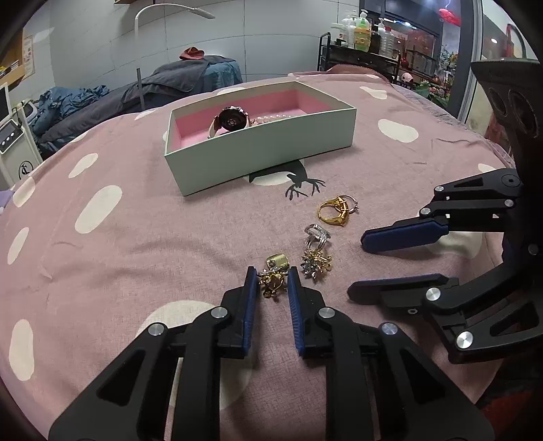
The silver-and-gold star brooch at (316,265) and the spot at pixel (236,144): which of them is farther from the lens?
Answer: the spot at pixel (236,144)
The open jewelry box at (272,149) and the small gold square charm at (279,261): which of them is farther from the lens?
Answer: the open jewelry box
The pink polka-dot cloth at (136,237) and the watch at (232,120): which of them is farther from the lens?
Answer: the watch
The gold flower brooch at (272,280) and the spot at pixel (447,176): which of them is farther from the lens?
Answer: the spot at pixel (447,176)
